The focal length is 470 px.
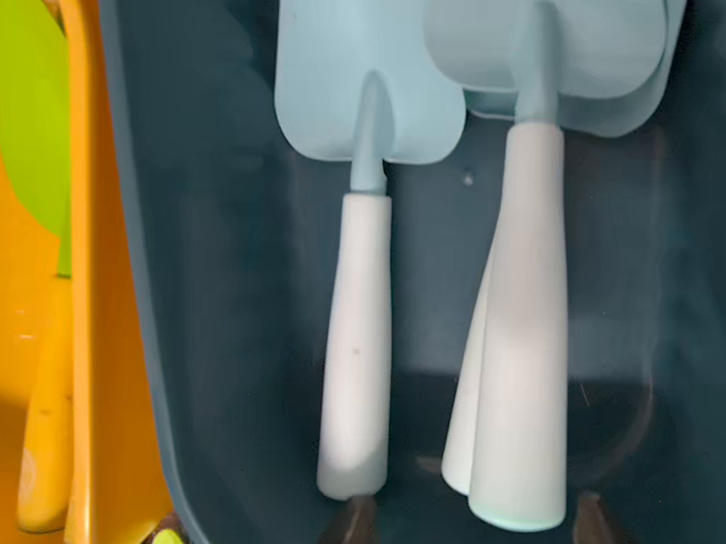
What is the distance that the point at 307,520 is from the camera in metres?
0.174

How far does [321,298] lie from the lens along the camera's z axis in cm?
20.2

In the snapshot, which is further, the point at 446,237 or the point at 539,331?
the point at 446,237

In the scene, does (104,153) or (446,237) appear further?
(446,237)

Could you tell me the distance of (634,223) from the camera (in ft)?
0.483

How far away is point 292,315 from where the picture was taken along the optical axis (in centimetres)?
20.0

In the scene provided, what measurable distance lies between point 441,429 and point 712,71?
15.0cm

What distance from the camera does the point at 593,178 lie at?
15.0 centimetres

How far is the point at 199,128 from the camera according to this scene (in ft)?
0.525

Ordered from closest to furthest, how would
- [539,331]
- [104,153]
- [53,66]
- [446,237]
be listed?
[539,331] < [104,153] < [446,237] < [53,66]

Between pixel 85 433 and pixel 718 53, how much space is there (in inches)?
8.41

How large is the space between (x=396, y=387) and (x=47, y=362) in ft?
0.468

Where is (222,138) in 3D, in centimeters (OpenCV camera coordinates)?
(-4.4, -4.2, 16.9)

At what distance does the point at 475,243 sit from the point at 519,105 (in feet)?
0.180

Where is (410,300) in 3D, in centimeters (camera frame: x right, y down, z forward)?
(2.0, 1.0, 18.8)

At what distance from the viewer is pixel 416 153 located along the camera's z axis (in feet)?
0.543

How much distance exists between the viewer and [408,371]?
0.635 feet

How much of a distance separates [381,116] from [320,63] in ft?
0.093

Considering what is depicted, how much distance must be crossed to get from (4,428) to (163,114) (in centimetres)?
21.1

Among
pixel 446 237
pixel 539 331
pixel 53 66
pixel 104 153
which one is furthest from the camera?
pixel 53 66

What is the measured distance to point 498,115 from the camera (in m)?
0.156

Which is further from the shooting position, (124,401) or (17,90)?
(17,90)

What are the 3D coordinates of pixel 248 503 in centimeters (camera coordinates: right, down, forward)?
(-3.4, 6.9, 17.0)
